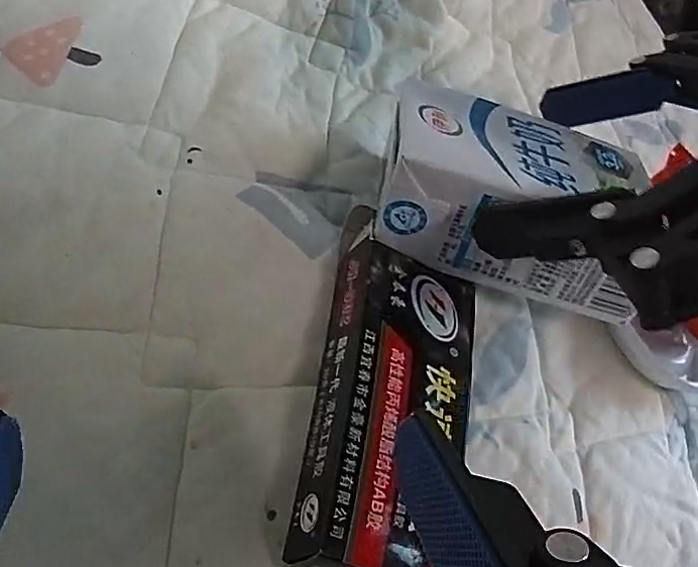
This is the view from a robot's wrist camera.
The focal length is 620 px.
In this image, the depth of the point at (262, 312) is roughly 20 centimetres.
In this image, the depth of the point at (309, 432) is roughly 18 centimetres.
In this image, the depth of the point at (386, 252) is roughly 21 centimetres.
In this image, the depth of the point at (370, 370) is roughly 18 centimetres.
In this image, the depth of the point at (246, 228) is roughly 21 centimetres.
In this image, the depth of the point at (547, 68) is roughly 36 centimetres.
